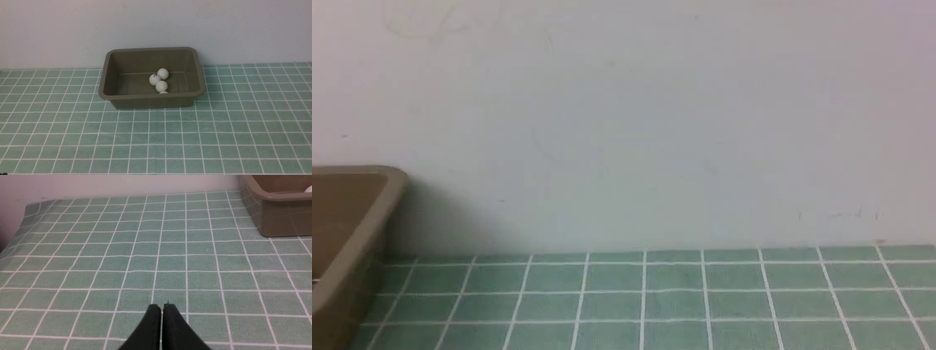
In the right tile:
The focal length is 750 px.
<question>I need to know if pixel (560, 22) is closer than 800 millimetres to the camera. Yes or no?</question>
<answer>Yes.</answer>
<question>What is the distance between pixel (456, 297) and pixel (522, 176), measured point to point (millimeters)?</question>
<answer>111 millimetres.</answer>
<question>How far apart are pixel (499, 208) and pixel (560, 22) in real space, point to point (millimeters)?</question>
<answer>164 millimetres.</answer>
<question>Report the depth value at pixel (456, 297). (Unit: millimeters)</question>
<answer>579 millimetres.</answer>
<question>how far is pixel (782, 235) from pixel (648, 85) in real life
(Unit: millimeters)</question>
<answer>173 millimetres.</answer>
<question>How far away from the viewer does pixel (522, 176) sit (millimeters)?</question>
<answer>611 millimetres.</answer>
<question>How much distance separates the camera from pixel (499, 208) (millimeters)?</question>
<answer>624 millimetres.</answer>
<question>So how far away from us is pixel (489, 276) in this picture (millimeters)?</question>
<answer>607 millimetres.</answer>
